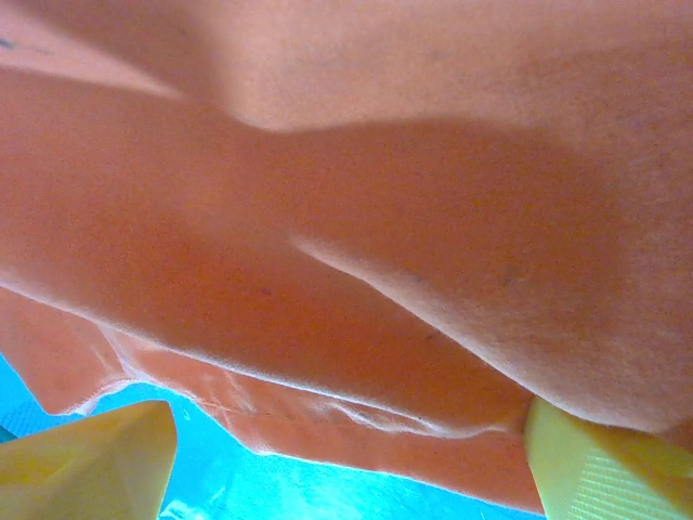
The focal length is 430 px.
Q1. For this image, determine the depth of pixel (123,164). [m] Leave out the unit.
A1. 0.089

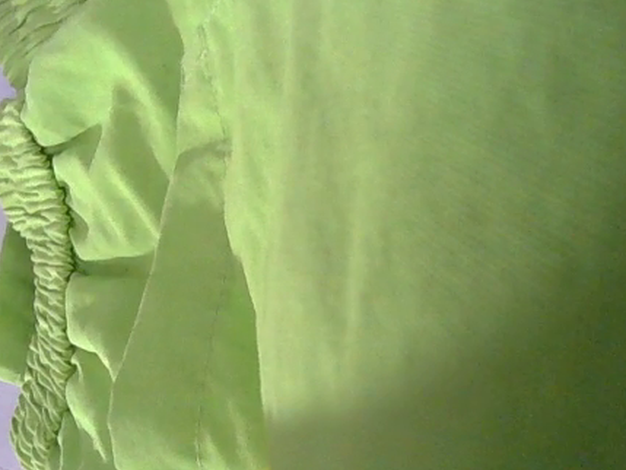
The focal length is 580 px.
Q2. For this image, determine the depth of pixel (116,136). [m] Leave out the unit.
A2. 0.160

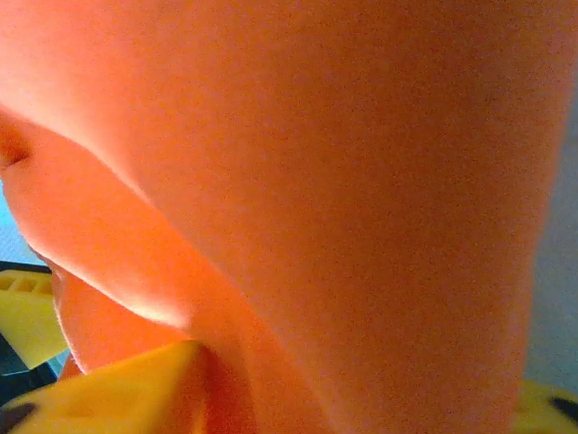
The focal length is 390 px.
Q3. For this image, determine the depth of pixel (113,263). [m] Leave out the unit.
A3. 0.098

